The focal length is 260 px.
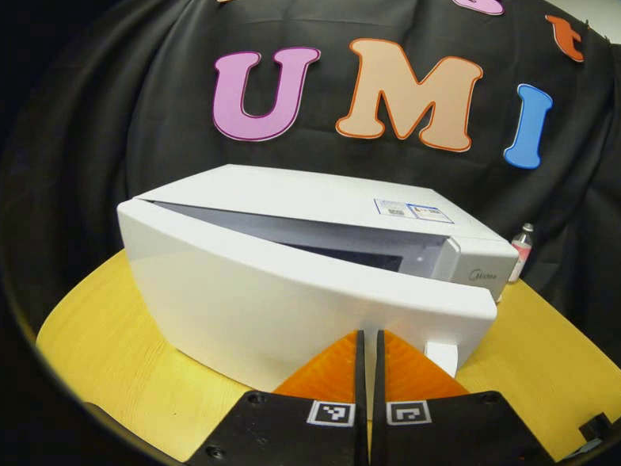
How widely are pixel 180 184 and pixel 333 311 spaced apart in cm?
25.7

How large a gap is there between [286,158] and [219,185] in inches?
13.73

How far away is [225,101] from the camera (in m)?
0.586

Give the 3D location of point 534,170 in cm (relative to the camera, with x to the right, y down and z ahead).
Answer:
(62.6, -20.7, 49.0)

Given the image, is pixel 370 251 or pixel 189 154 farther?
pixel 189 154

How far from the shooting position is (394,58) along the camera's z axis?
0.440m

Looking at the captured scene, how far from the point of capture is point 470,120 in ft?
1.547

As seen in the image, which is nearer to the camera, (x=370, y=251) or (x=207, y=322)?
(x=207, y=322)

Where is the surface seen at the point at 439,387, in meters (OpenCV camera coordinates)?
(0.047, 0.073, 0.075)

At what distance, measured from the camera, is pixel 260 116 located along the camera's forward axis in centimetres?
58.1

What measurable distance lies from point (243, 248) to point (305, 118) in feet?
1.701

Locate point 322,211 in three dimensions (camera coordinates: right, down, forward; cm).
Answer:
(1.1, -2.3, 23.4)

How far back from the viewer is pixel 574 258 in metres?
0.526

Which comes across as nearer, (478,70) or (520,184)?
(478,70)

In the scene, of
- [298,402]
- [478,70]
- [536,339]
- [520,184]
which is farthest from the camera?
[520,184]

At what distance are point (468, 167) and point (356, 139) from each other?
0.301 m

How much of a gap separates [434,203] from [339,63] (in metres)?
0.462

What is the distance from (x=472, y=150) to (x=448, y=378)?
631 millimetres

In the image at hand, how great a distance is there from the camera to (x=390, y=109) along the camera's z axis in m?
0.501

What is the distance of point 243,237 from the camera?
16.3cm

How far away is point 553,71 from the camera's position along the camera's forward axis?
318mm

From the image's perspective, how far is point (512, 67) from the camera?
36.5 centimetres

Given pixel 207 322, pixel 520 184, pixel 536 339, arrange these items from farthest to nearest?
pixel 520 184
pixel 536 339
pixel 207 322
